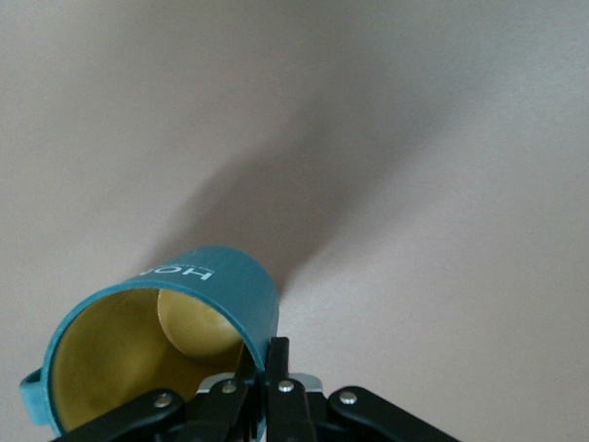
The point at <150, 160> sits 253 millimetres from the camera.
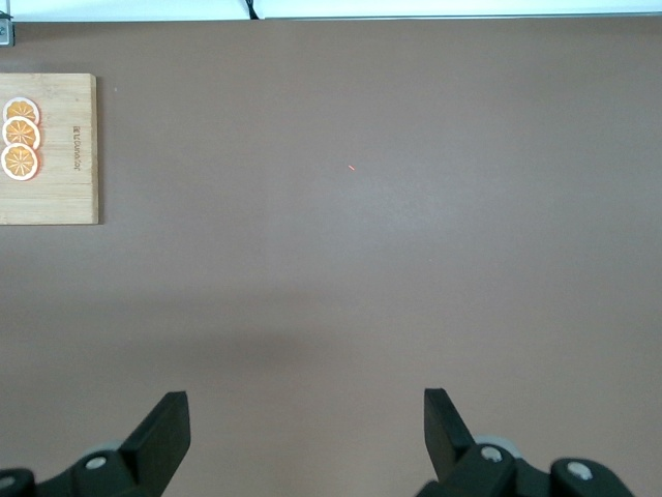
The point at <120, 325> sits 653 millimetres from the camera.
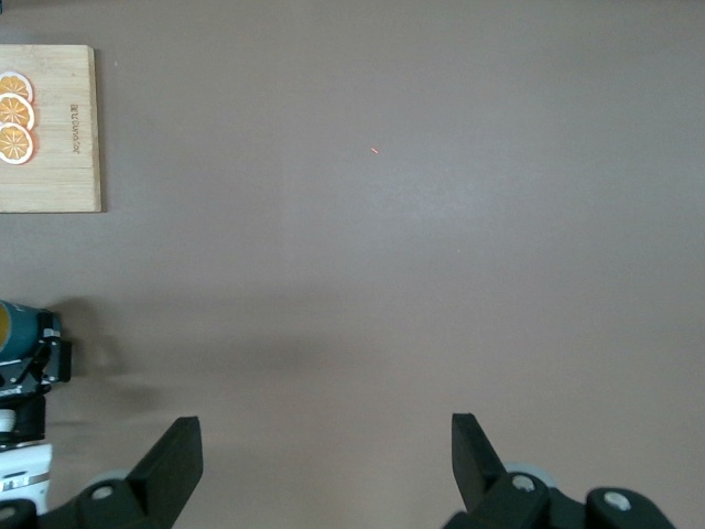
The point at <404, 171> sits 636 millimetres from the camera.
